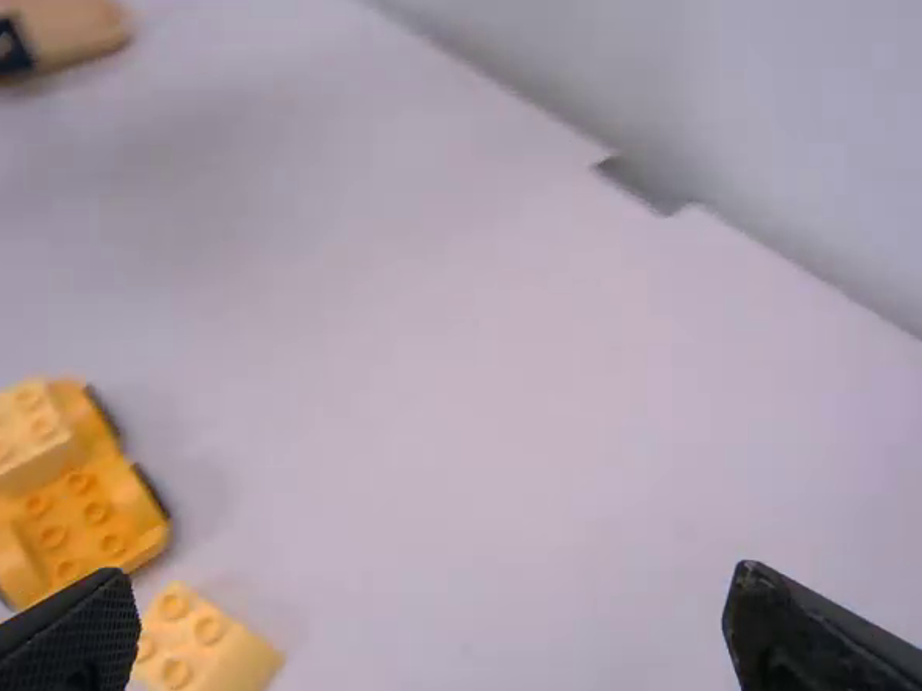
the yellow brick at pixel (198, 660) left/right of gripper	Left
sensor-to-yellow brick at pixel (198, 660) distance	20.4 cm
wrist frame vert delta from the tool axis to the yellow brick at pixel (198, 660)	10.3 cm down
